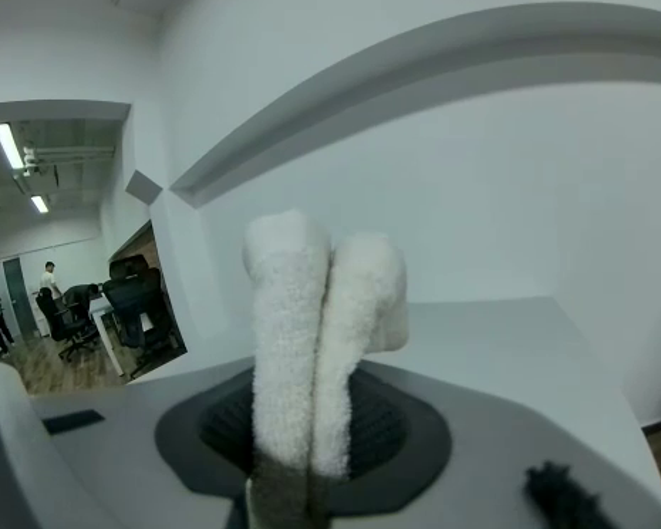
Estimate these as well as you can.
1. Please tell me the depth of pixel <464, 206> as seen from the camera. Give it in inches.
It's 21.7 inches away.
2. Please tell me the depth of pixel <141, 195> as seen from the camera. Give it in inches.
It's 44.1 inches away.
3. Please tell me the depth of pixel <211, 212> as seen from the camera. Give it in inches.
It's 44.5 inches away.
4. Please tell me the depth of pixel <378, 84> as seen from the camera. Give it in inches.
It's 21.8 inches away.
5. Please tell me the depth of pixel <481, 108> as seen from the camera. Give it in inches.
It's 17.6 inches away.
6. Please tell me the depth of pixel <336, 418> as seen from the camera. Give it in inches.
It's 2.9 inches away.
